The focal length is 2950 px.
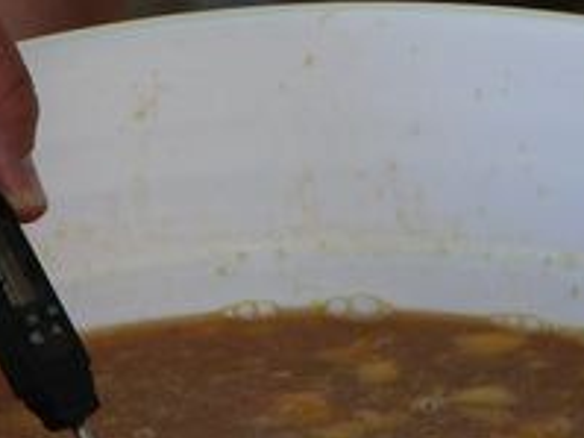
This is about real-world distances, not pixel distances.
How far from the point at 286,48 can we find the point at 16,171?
6.6 inches

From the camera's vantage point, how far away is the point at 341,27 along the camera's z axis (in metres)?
1.36

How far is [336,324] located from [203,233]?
8 cm

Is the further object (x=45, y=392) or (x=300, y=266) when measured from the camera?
(x=300, y=266)

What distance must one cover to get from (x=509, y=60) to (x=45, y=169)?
223 millimetres

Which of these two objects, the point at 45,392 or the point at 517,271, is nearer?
the point at 45,392

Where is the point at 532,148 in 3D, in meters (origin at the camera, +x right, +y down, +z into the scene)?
(0.11, -0.03, 1.37)

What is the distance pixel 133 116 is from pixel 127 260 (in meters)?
0.08

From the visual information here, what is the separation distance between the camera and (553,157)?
1.37m

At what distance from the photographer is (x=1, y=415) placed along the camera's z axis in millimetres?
1291

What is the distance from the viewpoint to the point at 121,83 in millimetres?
1359

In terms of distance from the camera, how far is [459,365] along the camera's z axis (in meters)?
1.32

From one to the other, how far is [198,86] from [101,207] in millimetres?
81

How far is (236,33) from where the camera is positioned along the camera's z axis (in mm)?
1354

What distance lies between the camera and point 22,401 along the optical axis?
122cm

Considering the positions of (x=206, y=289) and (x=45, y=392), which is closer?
(x=45, y=392)

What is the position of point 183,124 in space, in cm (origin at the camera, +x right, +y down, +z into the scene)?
(-5, -4, 137)

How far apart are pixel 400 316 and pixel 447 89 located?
11 cm

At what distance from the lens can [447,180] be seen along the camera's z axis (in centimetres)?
141

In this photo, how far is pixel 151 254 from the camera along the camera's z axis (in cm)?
141

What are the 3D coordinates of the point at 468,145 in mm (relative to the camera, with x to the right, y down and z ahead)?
(83, -35, 1391)
